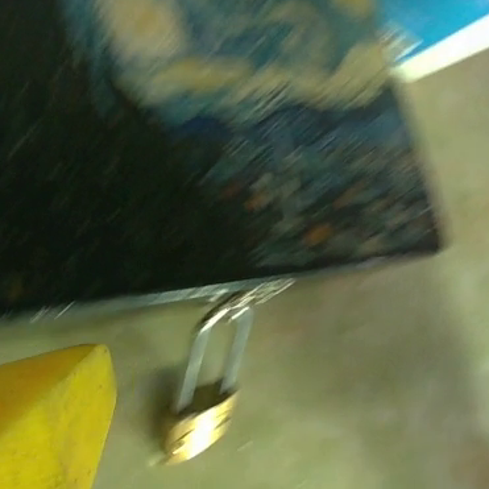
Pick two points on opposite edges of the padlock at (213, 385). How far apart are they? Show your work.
Actual size: about 2.3 cm
Edges: (184, 375), (236, 393)
Size in pixels = sqrt((236 - 184)^2 + (393 - 375)^2) = 55 px
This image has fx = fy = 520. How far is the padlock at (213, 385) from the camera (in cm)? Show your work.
Distance from the camera = focal length * actual size / size in pixels = 520 * 2.3 / 55 = 21.7 cm
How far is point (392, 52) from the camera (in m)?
0.428
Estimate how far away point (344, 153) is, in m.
0.225
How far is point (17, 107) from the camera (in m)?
0.132
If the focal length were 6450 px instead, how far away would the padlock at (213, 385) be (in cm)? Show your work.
Distance from the camera = focal length * actual size / size in pixels = 6450 * 2.3 / 55 = 269.7 cm
